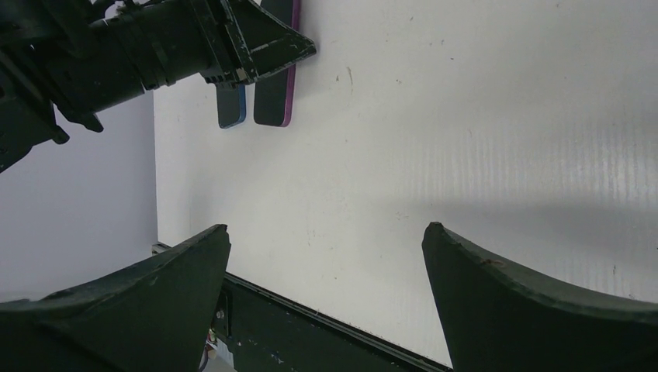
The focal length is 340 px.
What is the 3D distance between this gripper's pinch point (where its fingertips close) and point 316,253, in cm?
20.3

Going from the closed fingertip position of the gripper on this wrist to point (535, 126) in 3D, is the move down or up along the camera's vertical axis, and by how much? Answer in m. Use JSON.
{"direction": "up", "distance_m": 0.055}

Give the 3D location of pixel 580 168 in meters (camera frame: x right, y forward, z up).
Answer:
(0.137, 0.181, 0.011)

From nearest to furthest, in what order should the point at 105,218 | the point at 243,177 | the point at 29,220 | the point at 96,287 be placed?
the point at 96,287
the point at 243,177
the point at 29,220
the point at 105,218

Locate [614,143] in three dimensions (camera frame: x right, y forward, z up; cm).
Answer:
(14.7, 17.0, 2.3)

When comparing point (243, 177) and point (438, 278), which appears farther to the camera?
point (243, 177)

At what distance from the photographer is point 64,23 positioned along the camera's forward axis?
20.1 centimetres

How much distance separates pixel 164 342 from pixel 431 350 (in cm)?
21.9

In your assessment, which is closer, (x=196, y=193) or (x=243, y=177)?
(x=243, y=177)

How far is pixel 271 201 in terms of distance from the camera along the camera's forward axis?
405 mm

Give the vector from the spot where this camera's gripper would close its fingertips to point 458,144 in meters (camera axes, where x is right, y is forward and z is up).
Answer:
(0.090, 0.083, 0.049)

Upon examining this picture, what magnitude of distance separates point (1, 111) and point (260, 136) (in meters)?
0.244

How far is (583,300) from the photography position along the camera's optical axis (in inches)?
2.56

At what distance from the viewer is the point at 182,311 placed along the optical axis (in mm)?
101

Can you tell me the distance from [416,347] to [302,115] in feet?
0.805

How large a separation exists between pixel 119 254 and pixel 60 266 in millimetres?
103

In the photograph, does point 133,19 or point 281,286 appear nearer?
point 133,19

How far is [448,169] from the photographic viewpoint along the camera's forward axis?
0.238 meters

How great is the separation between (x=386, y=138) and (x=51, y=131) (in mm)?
242

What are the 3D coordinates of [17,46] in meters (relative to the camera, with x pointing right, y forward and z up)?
(-0.189, 0.202, 0.087)

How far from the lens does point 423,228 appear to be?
0.836 ft

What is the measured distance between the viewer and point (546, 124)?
0.631 ft

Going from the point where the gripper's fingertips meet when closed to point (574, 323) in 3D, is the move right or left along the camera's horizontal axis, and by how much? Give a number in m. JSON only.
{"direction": "right", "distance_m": 0.044}

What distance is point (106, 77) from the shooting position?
9.21 inches

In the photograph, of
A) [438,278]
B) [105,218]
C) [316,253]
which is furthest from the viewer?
[105,218]

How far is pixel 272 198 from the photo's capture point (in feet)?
1.327

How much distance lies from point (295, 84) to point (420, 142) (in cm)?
17.4
